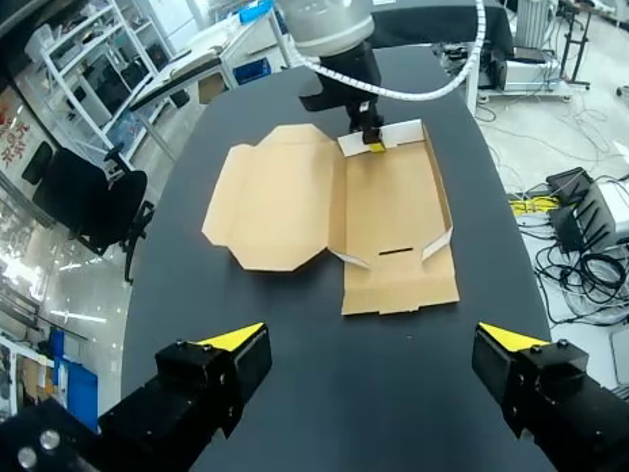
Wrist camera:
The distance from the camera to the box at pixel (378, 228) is 39 centimeters.
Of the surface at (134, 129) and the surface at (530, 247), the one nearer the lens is the surface at (530, 247).
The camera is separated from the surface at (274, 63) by 259 centimeters.
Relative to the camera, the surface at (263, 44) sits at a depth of 294 centimeters.
